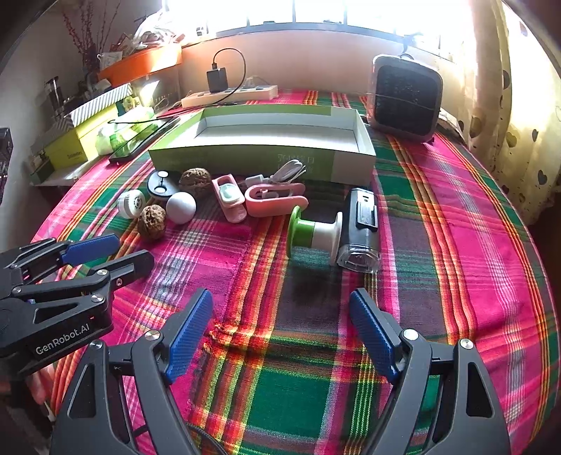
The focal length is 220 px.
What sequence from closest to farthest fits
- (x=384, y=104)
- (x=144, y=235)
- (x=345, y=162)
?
1. (x=144, y=235)
2. (x=345, y=162)
3. (x=384, y=104)

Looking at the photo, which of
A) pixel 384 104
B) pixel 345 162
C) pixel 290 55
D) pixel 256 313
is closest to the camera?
pixel 256 313

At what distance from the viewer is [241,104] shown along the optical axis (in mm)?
416

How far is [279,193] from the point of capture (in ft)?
0.57

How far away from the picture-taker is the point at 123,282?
10.5 cm

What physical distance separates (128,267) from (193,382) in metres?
0.08

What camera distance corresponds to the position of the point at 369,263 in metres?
0.12

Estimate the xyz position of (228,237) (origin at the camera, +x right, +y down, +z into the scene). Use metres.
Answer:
(-0.037, 0.002, 0.159)

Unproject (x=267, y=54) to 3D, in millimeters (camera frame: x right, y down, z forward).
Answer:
(-34, -519, 456)

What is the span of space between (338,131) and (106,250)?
31.4 cm

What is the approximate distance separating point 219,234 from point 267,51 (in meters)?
0.60

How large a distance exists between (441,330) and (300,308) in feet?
0.31

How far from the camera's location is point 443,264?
5.17 inches

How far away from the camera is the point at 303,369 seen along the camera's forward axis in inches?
3.81

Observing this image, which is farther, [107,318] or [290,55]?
[290,55]

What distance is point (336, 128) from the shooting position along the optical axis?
283 mm

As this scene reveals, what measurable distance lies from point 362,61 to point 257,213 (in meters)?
0.57

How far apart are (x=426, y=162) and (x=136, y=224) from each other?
35.4 centimetres

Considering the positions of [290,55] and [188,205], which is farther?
[290,55]

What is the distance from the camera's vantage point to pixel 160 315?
0.388 ft

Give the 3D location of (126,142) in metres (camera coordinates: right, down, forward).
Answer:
(-0.301, -0.184, 0.321)

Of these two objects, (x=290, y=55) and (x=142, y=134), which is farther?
(x=290, y=55)

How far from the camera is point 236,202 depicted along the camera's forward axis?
6.06 inches
